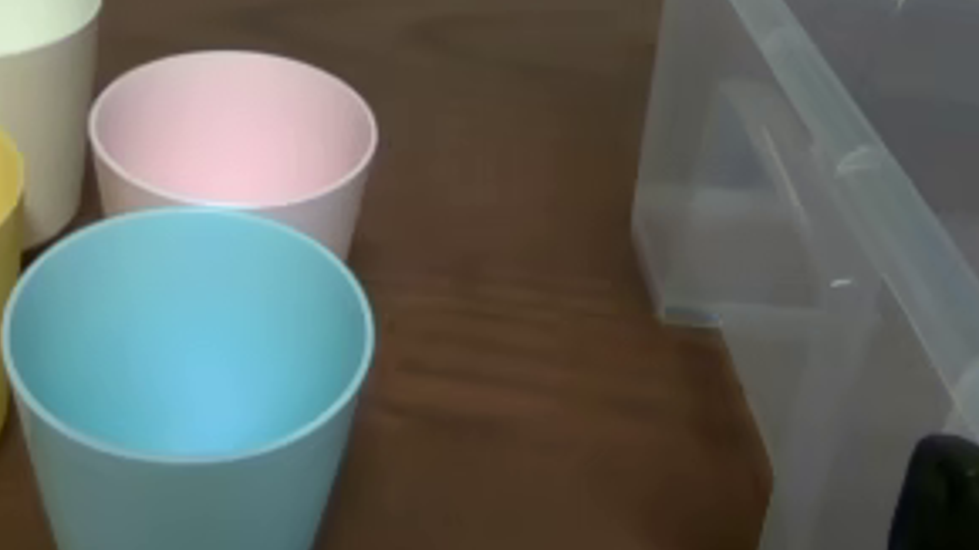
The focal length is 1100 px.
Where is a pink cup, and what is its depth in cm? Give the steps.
Pixel: (231, 129)
Endpoints: (93, 117), (369, 166)
Size in pixels = √((369 − 93)² + (166 − 117)²) = 280 px
Physical size ≈ 8.5 cm
Depth = focal length × physical size ÷ size in pixels = 1100 × 8.5 ÷ 280 = 33.4 cm
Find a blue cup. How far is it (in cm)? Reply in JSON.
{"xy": [187, 318], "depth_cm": 27.8}
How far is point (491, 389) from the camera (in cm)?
33.4
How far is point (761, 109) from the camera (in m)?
0.287
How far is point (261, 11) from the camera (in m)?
0.534
